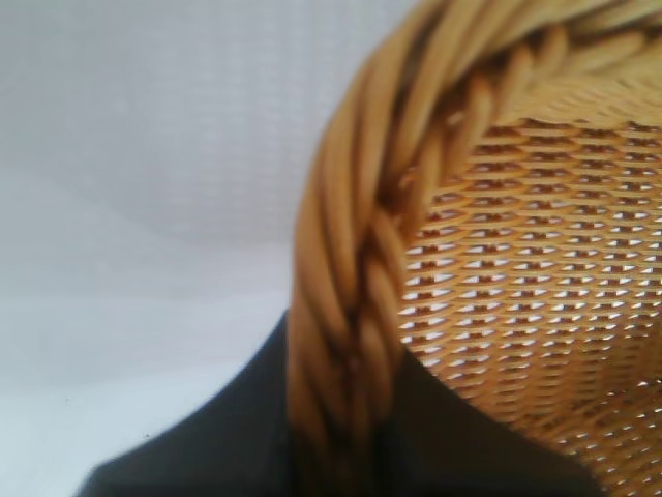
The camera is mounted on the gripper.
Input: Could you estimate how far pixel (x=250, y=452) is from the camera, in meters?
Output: 0.062m
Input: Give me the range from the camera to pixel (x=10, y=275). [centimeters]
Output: 21.0cm
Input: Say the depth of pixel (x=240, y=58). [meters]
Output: 0.213m
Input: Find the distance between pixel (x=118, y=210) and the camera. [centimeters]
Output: 21.6cm
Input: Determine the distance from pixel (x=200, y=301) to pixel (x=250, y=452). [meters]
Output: 0.185m
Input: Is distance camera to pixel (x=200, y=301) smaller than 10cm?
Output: no
